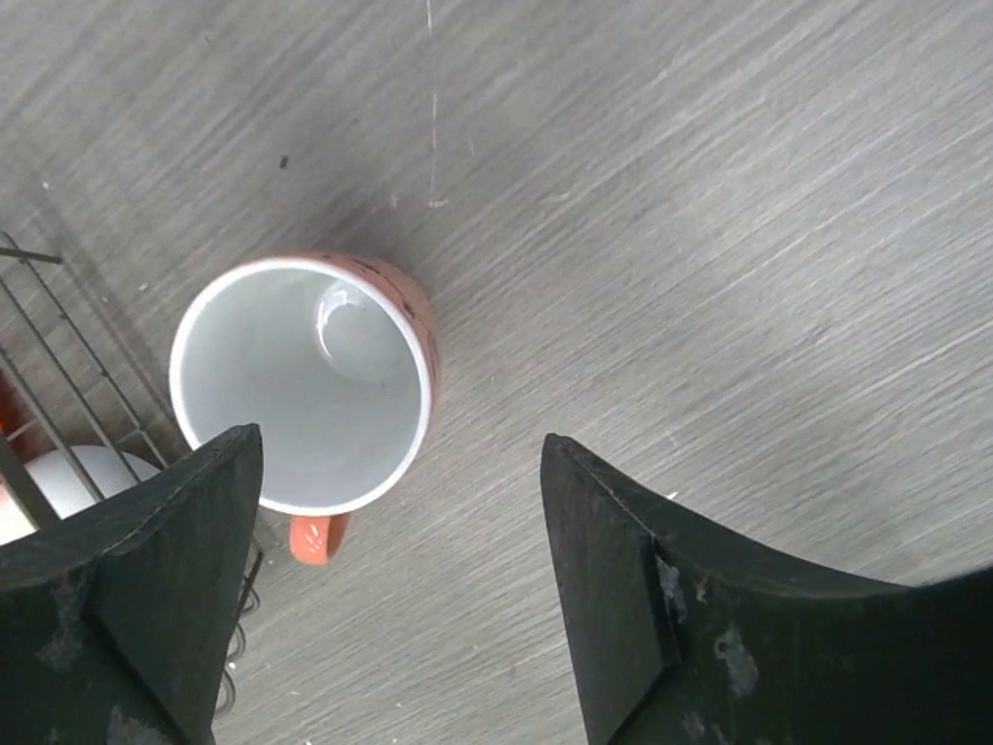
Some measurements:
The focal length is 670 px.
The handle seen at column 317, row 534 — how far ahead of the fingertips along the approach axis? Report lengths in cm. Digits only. 2.6
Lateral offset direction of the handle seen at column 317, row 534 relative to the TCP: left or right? left
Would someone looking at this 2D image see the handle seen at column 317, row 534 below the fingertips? yes
